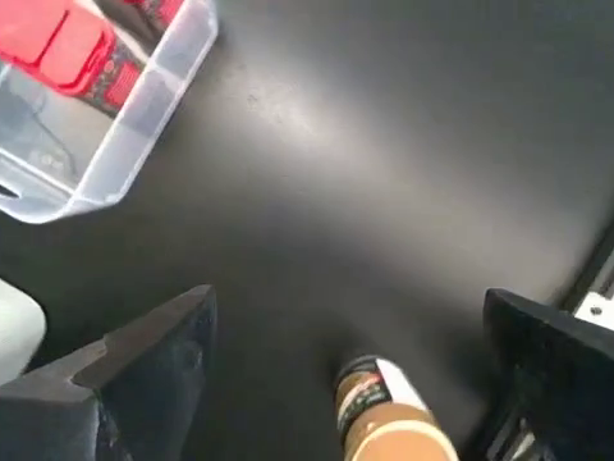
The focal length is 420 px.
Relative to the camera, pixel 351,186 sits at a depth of 31.5cm.
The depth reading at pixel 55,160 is 30.4cm.
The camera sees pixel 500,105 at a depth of 31.7cm.
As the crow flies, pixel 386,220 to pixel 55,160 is 24.8cm.
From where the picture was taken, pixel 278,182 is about 31.3cm away.
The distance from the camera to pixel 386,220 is 31.7cm.
